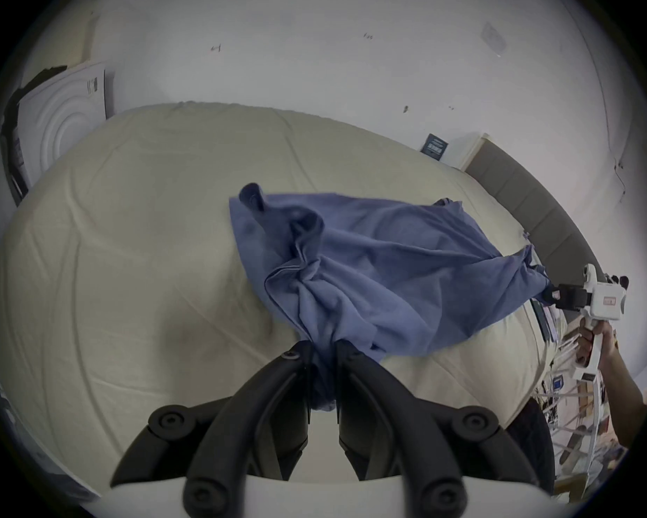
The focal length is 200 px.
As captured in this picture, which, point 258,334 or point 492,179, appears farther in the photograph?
point 492,179

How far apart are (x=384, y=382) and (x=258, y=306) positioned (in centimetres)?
14.5

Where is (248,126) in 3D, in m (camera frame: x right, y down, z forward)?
(-0.208, -0.365, 0.443)

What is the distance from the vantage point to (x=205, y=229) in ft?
0.695

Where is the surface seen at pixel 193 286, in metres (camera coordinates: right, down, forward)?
(-0.130, 0.027, 0.170)

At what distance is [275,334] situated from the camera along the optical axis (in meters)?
0.171

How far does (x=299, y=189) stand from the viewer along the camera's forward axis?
12.25 inches

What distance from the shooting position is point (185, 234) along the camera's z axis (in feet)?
0.650

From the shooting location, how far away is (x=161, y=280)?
159 mm

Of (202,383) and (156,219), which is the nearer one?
(202,383)

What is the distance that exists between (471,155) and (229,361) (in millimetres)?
1561

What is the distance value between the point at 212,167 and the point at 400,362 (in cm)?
39.9

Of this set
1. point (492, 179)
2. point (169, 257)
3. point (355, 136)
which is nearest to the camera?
point (169, 257)

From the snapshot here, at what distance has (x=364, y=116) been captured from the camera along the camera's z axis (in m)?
0.831

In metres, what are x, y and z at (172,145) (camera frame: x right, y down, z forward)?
(-0.327, -0.243, 0.299)

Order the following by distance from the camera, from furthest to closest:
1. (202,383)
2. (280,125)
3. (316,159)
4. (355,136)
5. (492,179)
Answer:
1. (492,179)
2. (355,136)
3. (280,125)
4. (316,159)
5. (202,383)

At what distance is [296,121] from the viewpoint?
1.914ft

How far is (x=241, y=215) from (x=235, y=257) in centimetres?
5.6

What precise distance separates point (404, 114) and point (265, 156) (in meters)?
0.927

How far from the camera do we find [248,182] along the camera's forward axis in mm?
286

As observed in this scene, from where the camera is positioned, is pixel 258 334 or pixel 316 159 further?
pixel 316 159

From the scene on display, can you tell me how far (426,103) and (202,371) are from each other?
4.293 ft

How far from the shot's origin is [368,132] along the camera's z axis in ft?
2.542
